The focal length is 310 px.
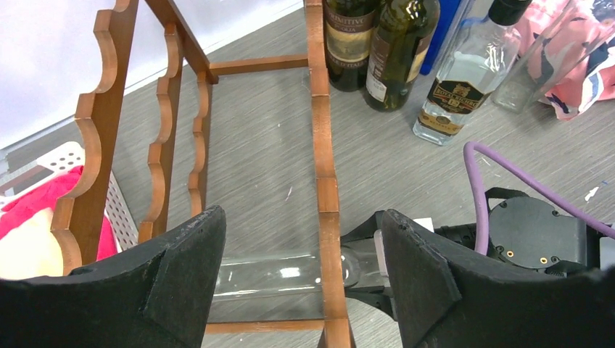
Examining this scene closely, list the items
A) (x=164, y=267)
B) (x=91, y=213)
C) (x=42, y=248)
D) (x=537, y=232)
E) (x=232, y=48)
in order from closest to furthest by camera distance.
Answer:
(x=164, y=267) < (x=537, y=232) < (x=91, y=213) < (x=42, y=248) < (x=232, y=48)

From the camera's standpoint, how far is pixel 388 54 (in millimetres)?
396

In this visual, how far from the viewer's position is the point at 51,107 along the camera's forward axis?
57.5 cm

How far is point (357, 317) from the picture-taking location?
1.423ft

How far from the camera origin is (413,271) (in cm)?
10.2

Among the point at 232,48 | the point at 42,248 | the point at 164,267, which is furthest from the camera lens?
the point at 232,48

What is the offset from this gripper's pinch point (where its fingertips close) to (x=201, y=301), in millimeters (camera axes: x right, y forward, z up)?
(-37, -34, -28)

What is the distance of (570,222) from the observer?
233mm

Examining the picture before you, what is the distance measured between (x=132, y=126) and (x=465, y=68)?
540 millimetres

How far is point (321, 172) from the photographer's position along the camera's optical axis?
0.241m

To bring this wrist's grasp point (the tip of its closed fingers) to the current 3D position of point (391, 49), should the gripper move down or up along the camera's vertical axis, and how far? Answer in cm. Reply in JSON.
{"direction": "up", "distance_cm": 17.5}

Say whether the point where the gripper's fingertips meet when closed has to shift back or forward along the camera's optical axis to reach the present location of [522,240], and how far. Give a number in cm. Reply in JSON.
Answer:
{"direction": "forward", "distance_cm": 9.0}

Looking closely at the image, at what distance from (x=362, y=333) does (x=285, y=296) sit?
11.7 cm

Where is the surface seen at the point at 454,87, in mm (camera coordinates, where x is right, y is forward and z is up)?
(173, 367, 104)

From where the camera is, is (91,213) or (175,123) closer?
(91,213)

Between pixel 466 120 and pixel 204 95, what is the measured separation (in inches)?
16.51

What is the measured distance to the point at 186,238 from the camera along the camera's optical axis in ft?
0.333

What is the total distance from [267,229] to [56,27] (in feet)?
1.452

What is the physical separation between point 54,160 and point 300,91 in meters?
0.404

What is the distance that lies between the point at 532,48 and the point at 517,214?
1.187 feet

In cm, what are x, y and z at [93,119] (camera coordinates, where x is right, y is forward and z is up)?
(-18.8, 27.2, 5.0)

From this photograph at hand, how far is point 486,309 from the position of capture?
0.201 ft

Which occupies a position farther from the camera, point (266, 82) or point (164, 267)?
point (266, 82)

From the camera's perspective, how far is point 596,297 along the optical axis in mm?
42

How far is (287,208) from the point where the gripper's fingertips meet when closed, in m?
0.346

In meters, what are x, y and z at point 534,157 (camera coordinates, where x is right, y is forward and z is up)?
(0.352, 0.480, 0.028)

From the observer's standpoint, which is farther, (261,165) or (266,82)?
(266,82)
